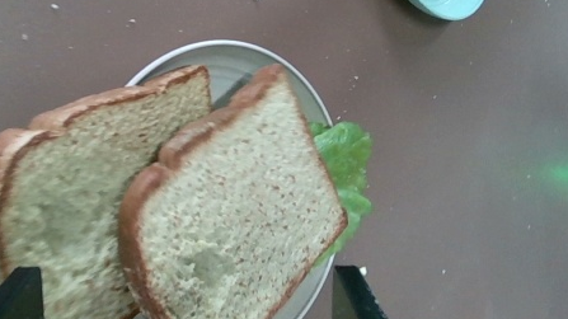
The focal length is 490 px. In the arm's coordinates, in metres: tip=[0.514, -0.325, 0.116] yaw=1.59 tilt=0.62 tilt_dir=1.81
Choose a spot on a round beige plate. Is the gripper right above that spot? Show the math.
Round beige plate: pixel (231, 60)
Spot straight below the gripper: (101, 232)
Gap right in the image ≈ 0.101 m
Gap up in the image ≈ 0.087 m
Image right, in the arm's axes = (cos(yaw), sin(yaw)) = (cos(1.59), sin(1.59)) = (-0.019, 1.000)
Image up, in the arm's axes = (-sin(yaw), cos(yaw)) = (-1.000, -0.019)
Move = gap right × image right + gap up × image up = 0.101 × (-0.019, 1.000) + 0.087 × (-1.000, -0.019) = (-0.089, 0.099) m
Target = tip + move = (0.514, -0.325) + (-0.089, 0.099) = (0.425, -0.226) m
Distance to move = √((-0.089)² + 0.099²) = 0.133 m
Lined up (within 0.02 m)? 0.133 ≥ 0.02, so no
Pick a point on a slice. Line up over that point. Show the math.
Slice: pixel (231, 217)
Spot straight below the gripper: (101, 232)
Gap right in the image ≈ 0.064 m
Gap up in the image ≈ 0.000 m
Image right, in the arm's axes = (cos(yaw), sin(yaw)) = (cos(1.59), sin(1.59)) = (-0.019, 1.000)
Image up, in the arm's axes = (-sin(yaw), cos(yaw)) = (-1.000, -0.019)
Move = gap right × image right + gap up × image up = 0.064 × (-0.019, 1.000) + 0.000 × (-1.000, -0.019) = (-0.001, 0.064) m
Target = tip + move = (0.514, -0.325) + (-0.001, 0.064) = (0.513, -0.261) m
Distance to move = √((-0.001)² + 0.064²) = 0.064 m
Lined up to begin with (within 0.02 m)? 0.064 ≥ 0.02, so no
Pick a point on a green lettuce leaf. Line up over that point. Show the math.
Green lettuce leaf: pixel (344, 145)
Spot straight below the gripper: (101, 232)
Gap right in the image ≈ 0.177 m
Gap up in the image ≈ 0.030 m
Image right, in the arm's axes = (cos(yaw), sin(yaw)) = (cos(1.59), sin(1.59)) = (-0.019, 1.000)
Image up, in the arm's axes = (-sin(yaw), cos(yaw)) = (-1.000, -0.019)
Move = gap right × image right + gap up × image up = 0.177 × (-0.019, 1.000) + 0.030 × (-1.000, -0.019) = (-0.033, 0.176) m
Target = tip + move = (0.514, -0.325) + (-0.033, 0.176) = (0.481, -0.149) m
Distance to move = √((-0.033)² + 0.176²) = 0.179 m
Lined up to begin with (within 0.02 m)? 0.179 ≥ 0.02, so no
